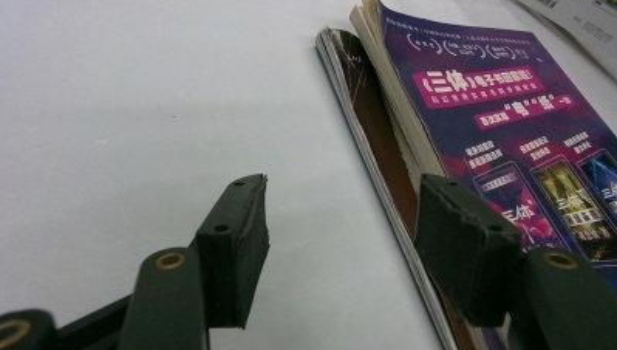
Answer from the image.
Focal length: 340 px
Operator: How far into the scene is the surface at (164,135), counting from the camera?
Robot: The surface at (164,135) sits about 6.0 in away.
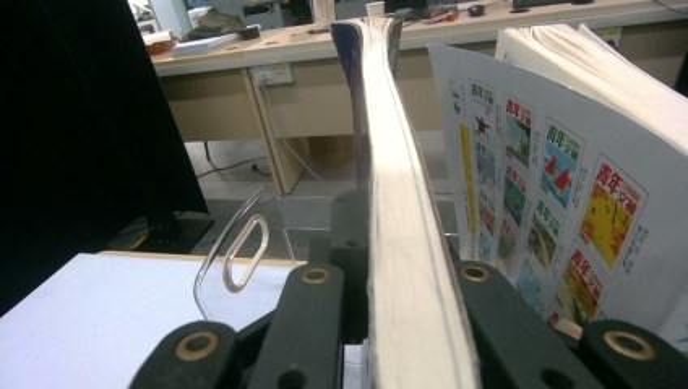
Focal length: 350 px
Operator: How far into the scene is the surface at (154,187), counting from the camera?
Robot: The surface at (154,187) sits about 58.9 in away.
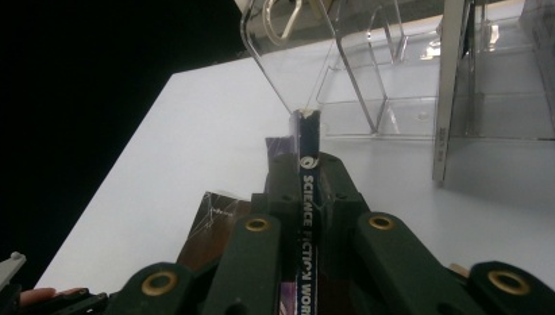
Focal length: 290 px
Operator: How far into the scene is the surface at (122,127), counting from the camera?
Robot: The surface at (122,127) sits about 52.4 in away.
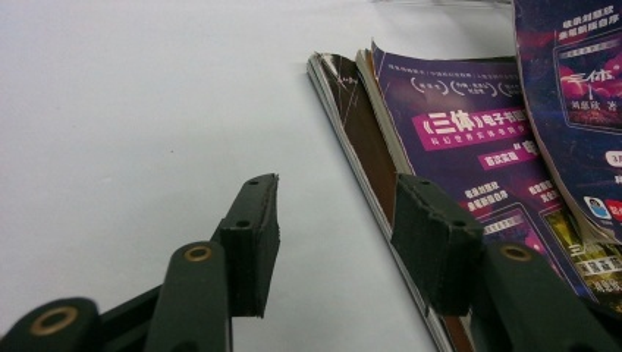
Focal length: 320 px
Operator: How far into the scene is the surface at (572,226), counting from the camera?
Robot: The surface at (572,226) sits about 7.1 in away.
